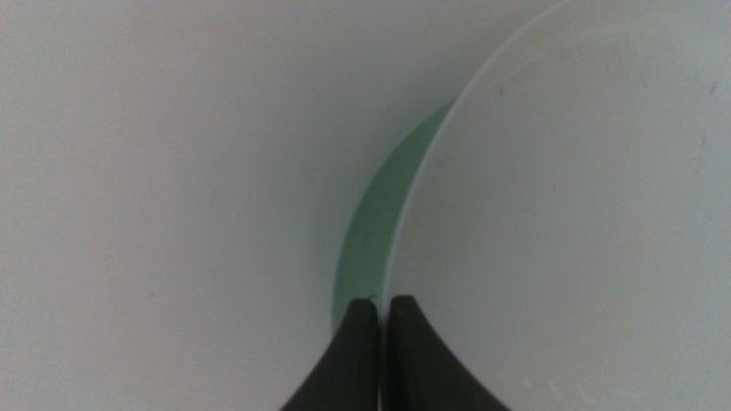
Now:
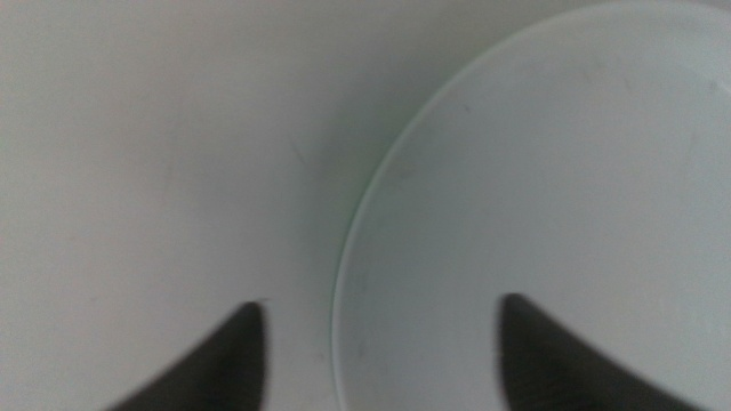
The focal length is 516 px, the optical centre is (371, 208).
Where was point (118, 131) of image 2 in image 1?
[178, 165]
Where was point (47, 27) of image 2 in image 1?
[126, 87]
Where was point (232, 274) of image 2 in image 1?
[264, 277]
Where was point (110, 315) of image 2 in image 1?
[167, 310]
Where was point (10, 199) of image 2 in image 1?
[94, 217]
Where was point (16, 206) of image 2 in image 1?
[98, 223]
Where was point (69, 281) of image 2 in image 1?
[136, 282]
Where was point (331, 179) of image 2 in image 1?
[343, 200]
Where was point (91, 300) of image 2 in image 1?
[153, 298]
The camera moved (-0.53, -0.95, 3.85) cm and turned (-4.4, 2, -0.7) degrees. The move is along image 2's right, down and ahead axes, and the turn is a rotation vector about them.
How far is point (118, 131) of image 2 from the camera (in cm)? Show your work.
Same point in image 1: (178, 165)
Lens distortion: small
Without the rotation = (178, 165) rotated by (4.4, -2, 0.7) degrees = (156, 121)
Disparity in x = 156 - 118 = 38 px
Pixels from centre = 156 - 371 = -215 px
Depth = (focal length * move right - pixels from centre * move ahead) / disparity = (516 * (-0.53) - (-215) * 3.85) / 38 = (-273.48 - (-827.75)) / 38 = 554.27 / 38 = 14.6 cm
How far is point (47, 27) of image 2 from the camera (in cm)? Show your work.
Same point in image 1: (126, 87)
Lens distortion: small
Without the rotation = (126, 87) rotated by (4.4, -2, 0.7) degrees = (100, 39)
Disparity in x = 100 - 47 = 53 px
Pixels from centre = 100 - 371 = -271 px
Depth = (focal length * move right - pixels from centre * move ahead) / disparity = (516 * (-0.53) - (-271) * 3.85) / 53 = (-273.48 - (-1043.35)) / 53 = 769.87 / 53 = 14.5 cm
